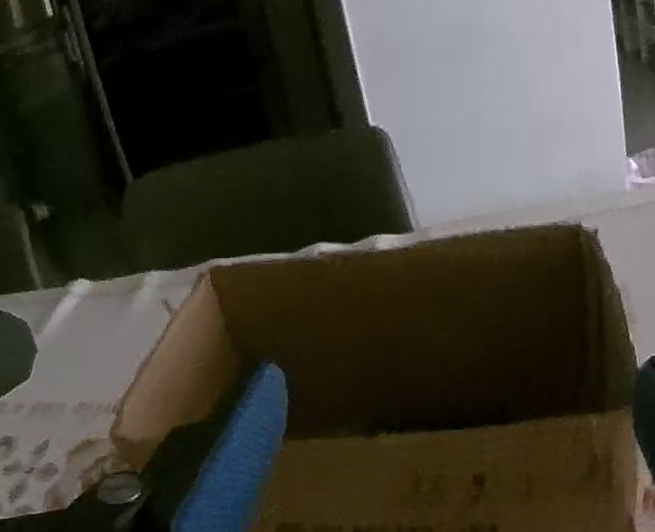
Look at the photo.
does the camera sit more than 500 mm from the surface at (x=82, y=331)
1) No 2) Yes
2)
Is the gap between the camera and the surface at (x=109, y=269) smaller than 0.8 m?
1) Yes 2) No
2)
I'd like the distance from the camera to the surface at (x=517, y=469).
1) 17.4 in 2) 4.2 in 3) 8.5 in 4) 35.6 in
3)
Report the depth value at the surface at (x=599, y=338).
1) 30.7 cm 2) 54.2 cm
1)
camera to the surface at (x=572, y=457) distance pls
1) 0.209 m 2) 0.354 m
1)
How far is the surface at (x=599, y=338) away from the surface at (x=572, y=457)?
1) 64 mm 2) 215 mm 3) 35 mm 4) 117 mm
4)
